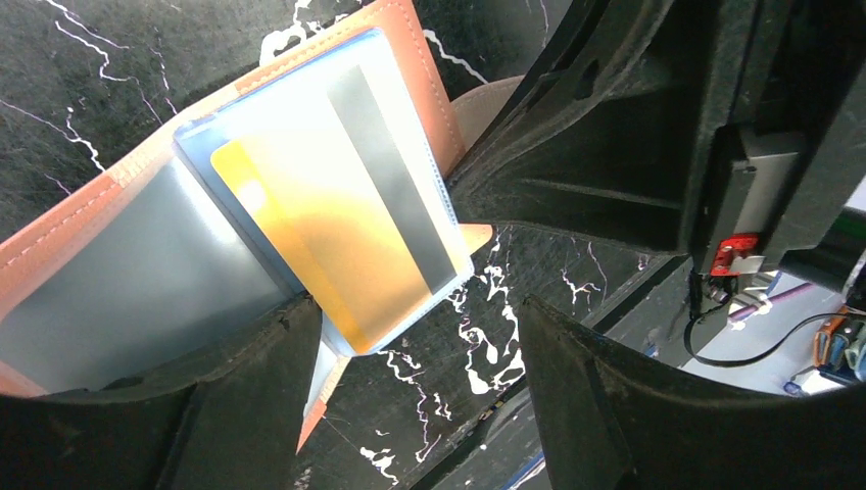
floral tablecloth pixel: Not in frame.
